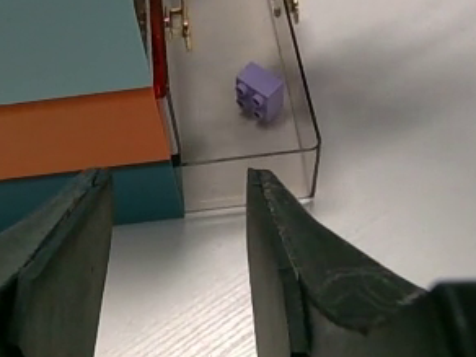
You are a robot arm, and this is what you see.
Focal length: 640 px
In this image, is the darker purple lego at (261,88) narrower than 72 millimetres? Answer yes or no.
yes
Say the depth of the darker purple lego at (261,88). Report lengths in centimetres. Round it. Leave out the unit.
48
